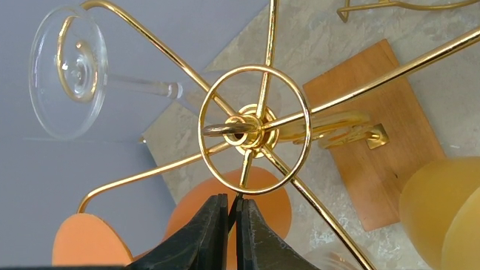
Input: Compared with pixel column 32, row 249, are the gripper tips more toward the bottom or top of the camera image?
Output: top
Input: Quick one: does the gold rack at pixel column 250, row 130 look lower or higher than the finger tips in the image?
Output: higher
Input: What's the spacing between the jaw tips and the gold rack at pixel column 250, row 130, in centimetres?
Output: 3.5 cm
